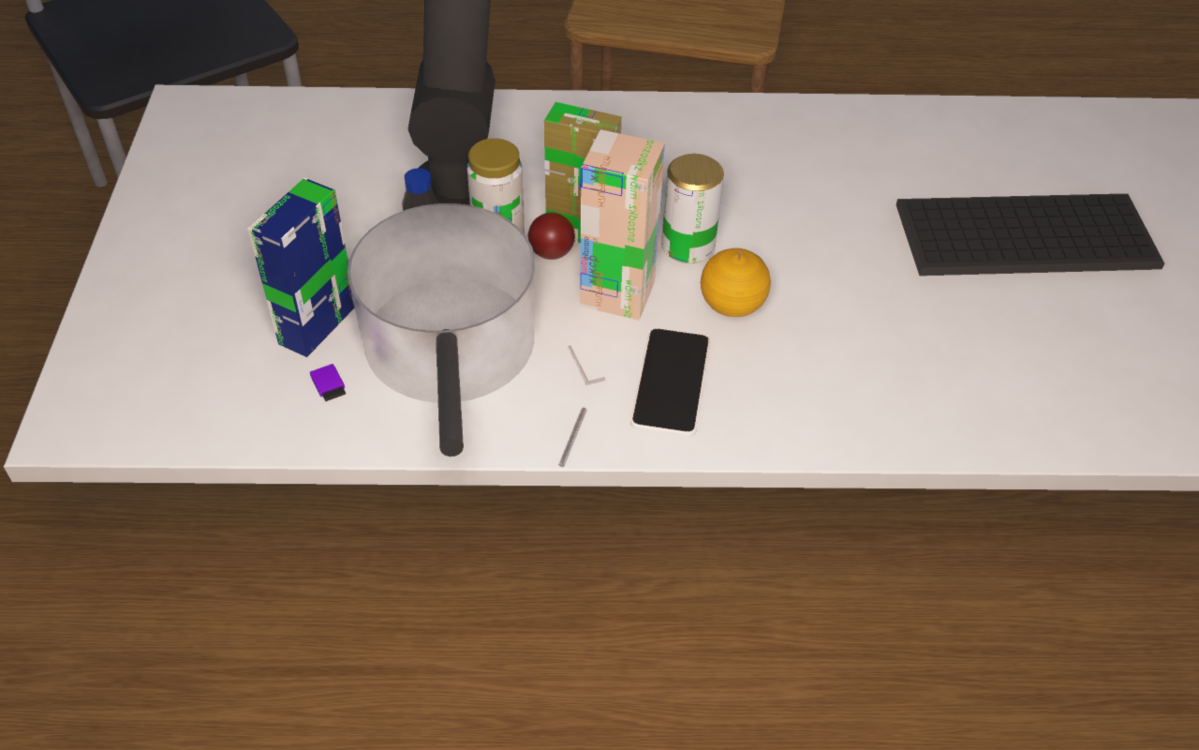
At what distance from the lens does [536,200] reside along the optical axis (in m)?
1.551

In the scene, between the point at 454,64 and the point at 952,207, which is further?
the point at 952,207

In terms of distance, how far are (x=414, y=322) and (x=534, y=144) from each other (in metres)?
0.356

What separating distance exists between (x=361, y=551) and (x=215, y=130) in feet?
2.814

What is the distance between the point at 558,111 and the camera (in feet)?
4.555

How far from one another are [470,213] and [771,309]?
368mm

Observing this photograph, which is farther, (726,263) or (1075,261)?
(1075,261)

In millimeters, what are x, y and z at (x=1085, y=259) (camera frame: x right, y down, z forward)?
(590, -140, 1478)

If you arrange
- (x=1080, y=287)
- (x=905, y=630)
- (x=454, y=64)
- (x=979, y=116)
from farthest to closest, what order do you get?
1. (x=905, y=630)
2. (x=979, y=116)
3. (x=1080, y=287)
4. (x=454, y=64)

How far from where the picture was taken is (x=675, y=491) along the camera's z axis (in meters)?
2.292

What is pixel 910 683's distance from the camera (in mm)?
2040

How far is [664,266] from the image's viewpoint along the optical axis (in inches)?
58.08

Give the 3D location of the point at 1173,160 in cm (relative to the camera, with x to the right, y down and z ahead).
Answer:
(76.8, -28.6, 162.9)

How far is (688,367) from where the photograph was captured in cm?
135.7

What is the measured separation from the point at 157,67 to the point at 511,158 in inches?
51.81

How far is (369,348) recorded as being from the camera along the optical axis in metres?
1.317

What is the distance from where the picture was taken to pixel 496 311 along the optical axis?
4.640ft

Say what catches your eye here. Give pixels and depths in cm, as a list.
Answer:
- pot [441,291]: 143.5 cm
- keyboard [1027,234]: 150.0 cm
